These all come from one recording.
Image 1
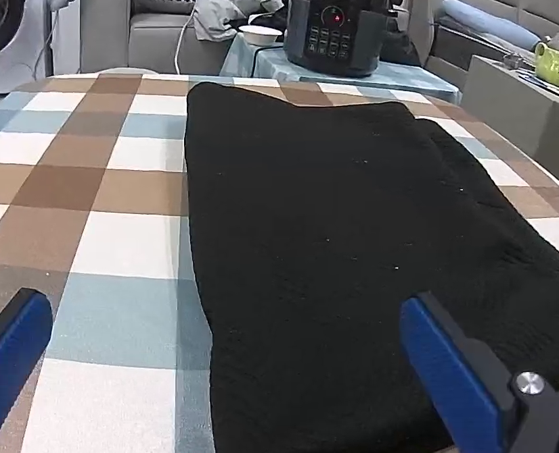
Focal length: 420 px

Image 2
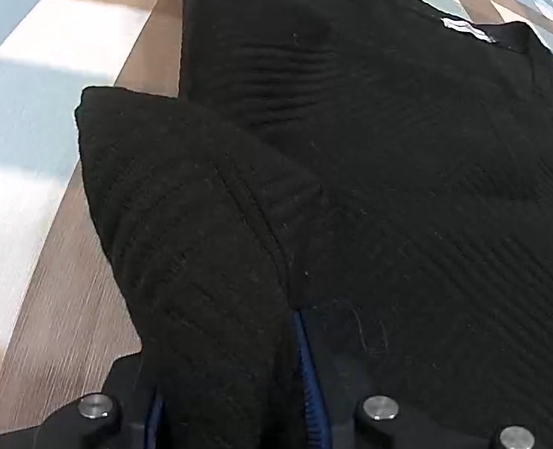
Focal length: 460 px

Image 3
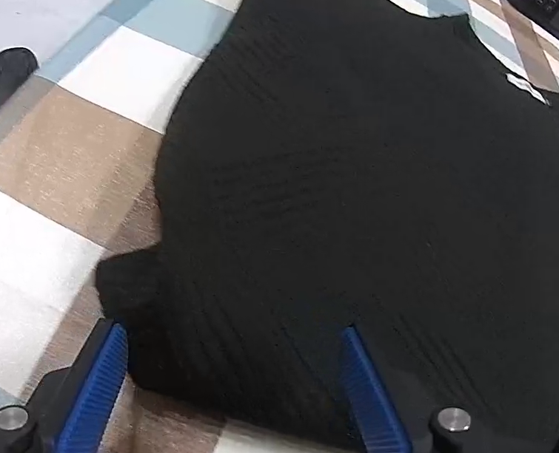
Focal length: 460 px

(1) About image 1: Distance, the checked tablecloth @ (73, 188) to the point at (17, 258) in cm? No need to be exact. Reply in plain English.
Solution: The segment joining the checked tablecloth @ (73, 188) and the point at (17, 258) has a length of 9 cm.
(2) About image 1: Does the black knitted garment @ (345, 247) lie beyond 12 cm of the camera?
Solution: Yes
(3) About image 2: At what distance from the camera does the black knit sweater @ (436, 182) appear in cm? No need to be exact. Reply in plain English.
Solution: The scene depth at the black knit sweater @ (436, 182) is 20 cm.
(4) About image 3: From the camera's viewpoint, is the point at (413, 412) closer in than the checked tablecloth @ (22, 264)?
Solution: Yes
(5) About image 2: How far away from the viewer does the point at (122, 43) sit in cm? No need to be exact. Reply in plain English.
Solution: The estimated depth of the point at (122, 43) from the camera is 23 cm.
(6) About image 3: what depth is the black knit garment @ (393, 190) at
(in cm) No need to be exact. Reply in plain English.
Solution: Along the camera's viewing axis, the black knit garment @ (393, 190) is 23 cm out.
